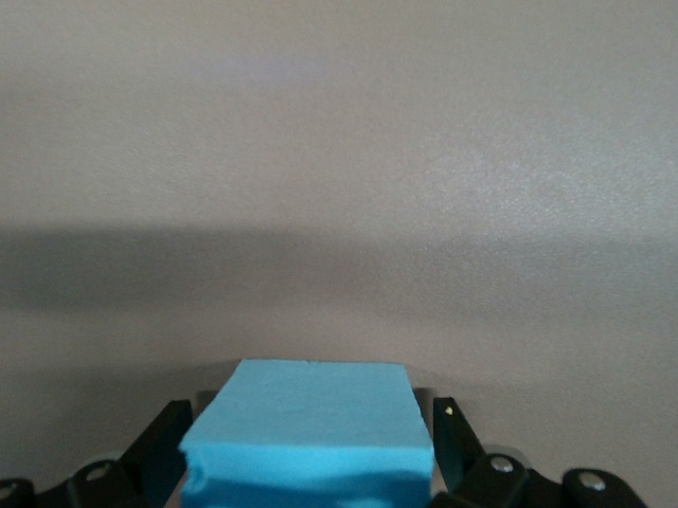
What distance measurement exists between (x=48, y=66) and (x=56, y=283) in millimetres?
79

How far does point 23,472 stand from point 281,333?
11.5 cm

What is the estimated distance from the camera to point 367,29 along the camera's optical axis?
145 millimetres

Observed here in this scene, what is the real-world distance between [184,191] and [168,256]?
25mm

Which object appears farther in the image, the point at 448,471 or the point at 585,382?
the point at 585,382

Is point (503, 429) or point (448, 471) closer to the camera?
point (448, 471)

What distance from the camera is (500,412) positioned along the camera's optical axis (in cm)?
15.3

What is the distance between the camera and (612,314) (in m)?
0.15

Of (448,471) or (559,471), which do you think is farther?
(559,471)

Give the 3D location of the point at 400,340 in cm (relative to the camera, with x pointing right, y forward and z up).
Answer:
(2.2, 15.2, -3.1)

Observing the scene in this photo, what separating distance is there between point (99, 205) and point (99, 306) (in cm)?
3.8

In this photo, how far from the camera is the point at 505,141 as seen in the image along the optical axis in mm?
147

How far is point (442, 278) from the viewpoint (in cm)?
15.0

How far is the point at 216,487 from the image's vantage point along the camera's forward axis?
0.330 ft

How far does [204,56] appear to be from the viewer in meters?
0.15

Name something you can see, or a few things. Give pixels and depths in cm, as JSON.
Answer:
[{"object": "cyan block", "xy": [313, 424], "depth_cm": 10.9}]

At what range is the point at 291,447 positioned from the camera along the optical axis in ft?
0.32

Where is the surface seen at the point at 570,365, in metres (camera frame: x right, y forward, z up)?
(0.085, 0.152, -0.041)
